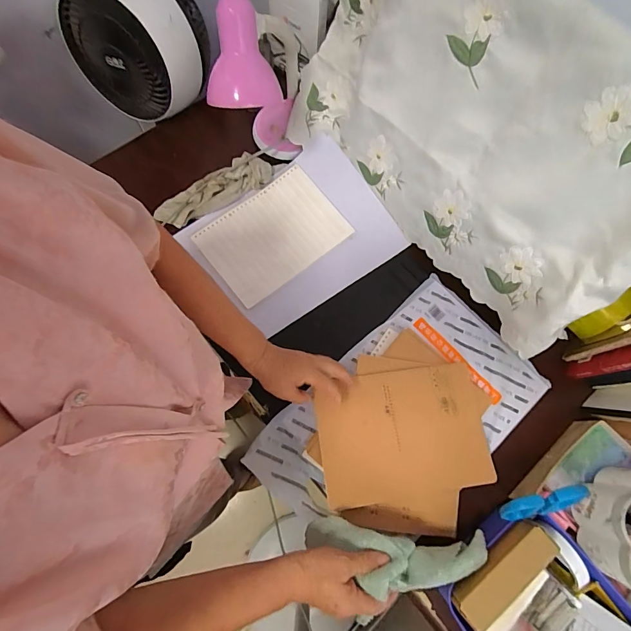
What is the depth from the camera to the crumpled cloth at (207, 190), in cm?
68.4
